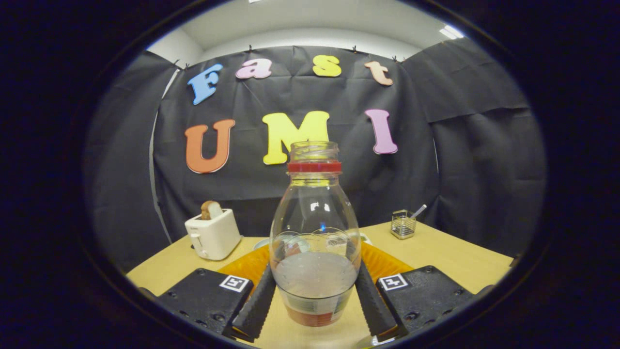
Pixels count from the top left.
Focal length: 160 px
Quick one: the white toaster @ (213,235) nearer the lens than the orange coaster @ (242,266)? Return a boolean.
False
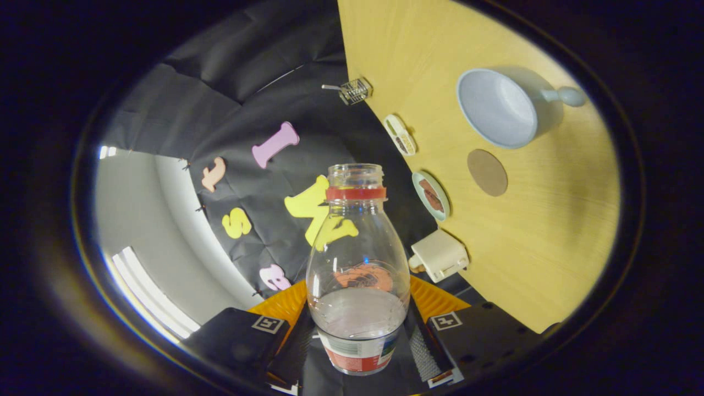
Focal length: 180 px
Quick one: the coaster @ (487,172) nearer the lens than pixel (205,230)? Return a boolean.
True
